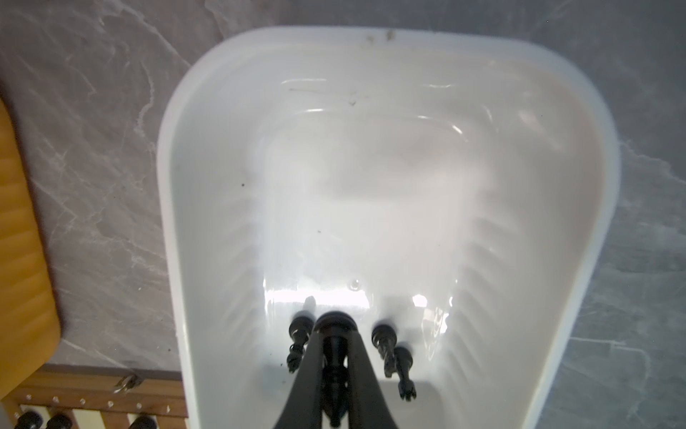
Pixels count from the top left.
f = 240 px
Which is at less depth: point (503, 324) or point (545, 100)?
point (545, 100)
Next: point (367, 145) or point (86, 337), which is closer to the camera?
point (367, 145)
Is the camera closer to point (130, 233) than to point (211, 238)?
No.
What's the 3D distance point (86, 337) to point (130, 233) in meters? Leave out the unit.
0.110
